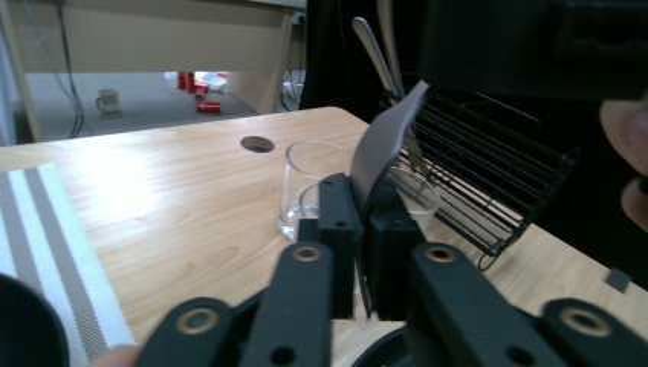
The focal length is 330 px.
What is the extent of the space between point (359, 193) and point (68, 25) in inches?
62.00

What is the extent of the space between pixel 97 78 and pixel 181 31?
0.968 metres

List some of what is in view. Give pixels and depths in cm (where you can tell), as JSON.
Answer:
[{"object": "rack", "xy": [491, 175]}, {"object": "glasses", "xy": [311, 184]}, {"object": "utensil", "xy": [390, 138], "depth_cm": 8.4}]

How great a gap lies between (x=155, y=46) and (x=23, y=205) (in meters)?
1.391

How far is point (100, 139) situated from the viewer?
40.6 centimetres

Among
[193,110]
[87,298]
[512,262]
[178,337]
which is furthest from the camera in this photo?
[193,110]

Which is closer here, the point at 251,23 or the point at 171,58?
the point at 171,58

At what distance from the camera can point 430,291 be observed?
6.2cm

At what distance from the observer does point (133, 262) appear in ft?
0.897

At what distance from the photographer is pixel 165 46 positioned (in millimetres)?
1478

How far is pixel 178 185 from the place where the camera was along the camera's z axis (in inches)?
14.45

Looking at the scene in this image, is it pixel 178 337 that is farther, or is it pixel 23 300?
pixel 23 300

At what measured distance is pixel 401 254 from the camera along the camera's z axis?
0.257 ft

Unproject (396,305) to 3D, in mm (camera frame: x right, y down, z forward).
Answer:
(18, 30, 81)

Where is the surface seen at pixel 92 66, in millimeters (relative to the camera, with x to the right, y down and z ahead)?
(-933, -472, 1330)

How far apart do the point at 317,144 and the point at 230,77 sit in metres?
2.226

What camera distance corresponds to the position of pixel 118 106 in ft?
5.981

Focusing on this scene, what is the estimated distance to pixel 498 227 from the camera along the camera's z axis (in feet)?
1.390
